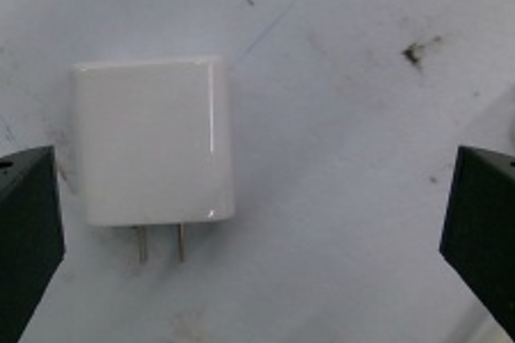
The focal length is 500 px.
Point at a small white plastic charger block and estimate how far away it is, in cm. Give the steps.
Location: (152, 104)
Edges: (148, 63), (158, 222)
Size in the image = √((158 - 148)² + (222 - 63)²) = 159 px
Real size ≈ 4.7 cm
Distance = focal length · real size / size in the image = 500 · 4.7 / 159 = 14.8 cm
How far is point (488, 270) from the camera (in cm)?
9.4
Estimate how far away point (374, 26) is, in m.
0.165
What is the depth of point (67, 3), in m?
0.167
